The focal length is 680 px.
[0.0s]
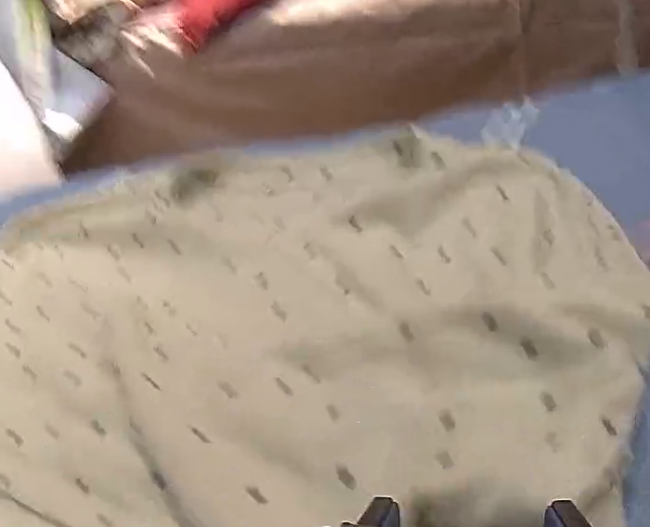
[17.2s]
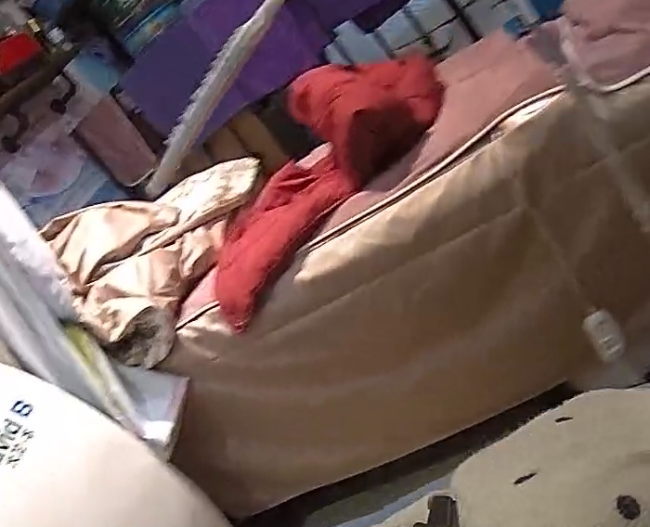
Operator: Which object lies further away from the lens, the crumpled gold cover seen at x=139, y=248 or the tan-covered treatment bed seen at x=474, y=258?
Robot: The crumpled gold cover.
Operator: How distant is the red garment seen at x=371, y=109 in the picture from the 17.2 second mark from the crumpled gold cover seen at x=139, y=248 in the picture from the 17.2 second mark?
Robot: Around 63.7 centimetres.
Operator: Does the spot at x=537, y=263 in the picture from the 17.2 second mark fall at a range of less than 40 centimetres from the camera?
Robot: No.
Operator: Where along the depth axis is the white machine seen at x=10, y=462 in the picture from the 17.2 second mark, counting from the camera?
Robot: Around 113.2 centimetres.
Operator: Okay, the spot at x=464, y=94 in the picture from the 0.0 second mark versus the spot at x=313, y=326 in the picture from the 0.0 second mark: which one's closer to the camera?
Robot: The spot at x=313, y=326 in the picture from the 0.0 second mark.
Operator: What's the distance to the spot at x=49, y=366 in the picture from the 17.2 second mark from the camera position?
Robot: Around 134.9 centimetres.
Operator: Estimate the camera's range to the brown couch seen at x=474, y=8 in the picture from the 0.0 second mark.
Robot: Around 99.8 centimetres.
